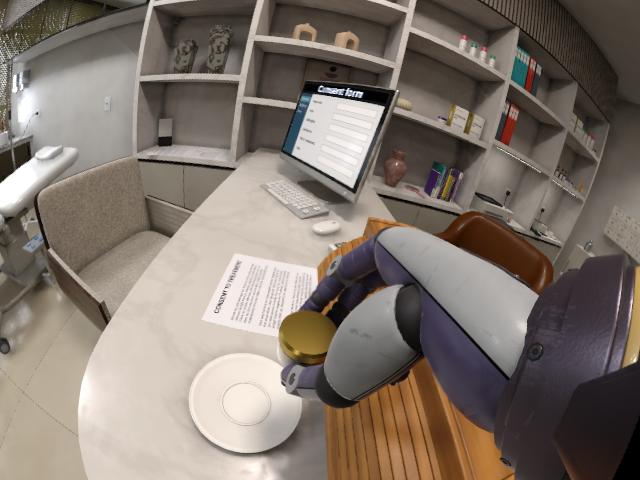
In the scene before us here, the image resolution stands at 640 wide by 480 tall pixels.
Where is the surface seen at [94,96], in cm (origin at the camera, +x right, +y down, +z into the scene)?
(-188.1, -119.7, 123.1)

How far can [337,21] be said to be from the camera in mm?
1171

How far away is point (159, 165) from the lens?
1.314 meters

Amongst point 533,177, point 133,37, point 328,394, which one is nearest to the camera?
point 328,394

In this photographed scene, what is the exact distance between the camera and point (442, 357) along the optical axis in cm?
5.6

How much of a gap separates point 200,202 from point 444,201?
5.396 ft

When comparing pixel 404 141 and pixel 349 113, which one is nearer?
pixel 349 113

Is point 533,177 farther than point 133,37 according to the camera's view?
Yes

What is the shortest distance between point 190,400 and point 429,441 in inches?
10.84

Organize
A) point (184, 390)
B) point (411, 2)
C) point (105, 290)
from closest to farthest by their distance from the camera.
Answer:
1. point (184, 390)
2. point (105, 290)
3. point (411, 2)

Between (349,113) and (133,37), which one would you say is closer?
(349,113)

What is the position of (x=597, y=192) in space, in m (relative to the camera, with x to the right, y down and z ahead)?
(3.267, -0.559, 1.591)

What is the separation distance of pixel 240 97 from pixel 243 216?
2.779 feet

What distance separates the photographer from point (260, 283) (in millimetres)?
495

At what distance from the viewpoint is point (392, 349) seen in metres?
0.075

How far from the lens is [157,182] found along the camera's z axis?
1.370 m

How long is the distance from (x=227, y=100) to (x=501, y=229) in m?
1.838

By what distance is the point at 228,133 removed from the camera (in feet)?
5.055

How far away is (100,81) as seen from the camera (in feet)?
3.864

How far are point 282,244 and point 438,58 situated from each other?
1644 millimetres

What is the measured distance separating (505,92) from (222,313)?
1.882m

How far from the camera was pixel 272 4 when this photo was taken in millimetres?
1027

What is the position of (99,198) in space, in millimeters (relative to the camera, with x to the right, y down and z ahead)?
(-894, -168, 729)
